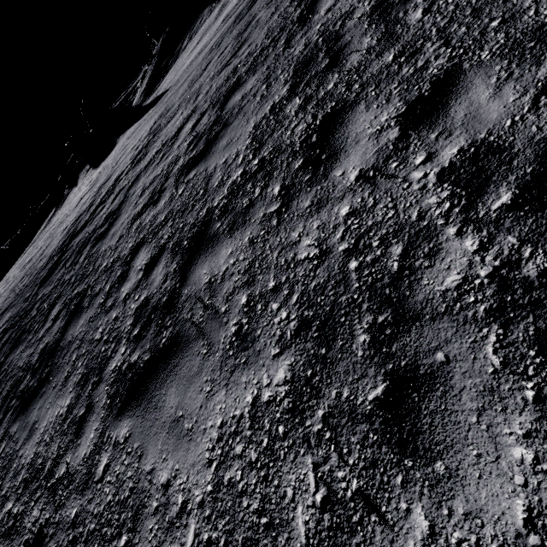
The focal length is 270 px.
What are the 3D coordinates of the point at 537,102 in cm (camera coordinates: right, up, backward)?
(165, 107, -171)

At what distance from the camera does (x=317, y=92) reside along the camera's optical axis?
350cm

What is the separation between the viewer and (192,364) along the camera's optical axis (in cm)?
272

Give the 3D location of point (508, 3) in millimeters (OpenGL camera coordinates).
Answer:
(1885, 2159, -2189)

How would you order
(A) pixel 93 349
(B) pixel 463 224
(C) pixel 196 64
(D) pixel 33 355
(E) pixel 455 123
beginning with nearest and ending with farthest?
(B) pixel 463 224 → (E) pixel 455 123 → (A) pixel 93 349 → (D) pixel 33 355 → (C) pixel 196 64

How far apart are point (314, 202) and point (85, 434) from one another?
3.96 meters

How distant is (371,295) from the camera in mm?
1844

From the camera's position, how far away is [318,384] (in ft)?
5.93

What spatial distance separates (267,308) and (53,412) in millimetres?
4485

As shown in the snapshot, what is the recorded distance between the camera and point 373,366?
164cm

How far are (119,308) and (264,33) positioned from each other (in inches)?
273

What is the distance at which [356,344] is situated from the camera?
1763 millimetres

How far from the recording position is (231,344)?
249cm

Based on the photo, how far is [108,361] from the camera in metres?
3.96

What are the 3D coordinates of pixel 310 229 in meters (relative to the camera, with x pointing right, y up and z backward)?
(0.34, 0.40, -2.49)

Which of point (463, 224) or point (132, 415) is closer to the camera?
point (463, 224)

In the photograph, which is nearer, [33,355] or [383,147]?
[383,147]

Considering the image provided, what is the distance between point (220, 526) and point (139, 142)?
41.9 ft

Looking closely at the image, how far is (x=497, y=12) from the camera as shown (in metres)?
2.22

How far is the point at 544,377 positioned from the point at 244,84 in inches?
256

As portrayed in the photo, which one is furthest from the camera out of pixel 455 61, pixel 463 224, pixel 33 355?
pixel 33 355

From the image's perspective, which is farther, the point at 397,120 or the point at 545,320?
the point at 397,120

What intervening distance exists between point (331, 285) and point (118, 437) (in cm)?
287
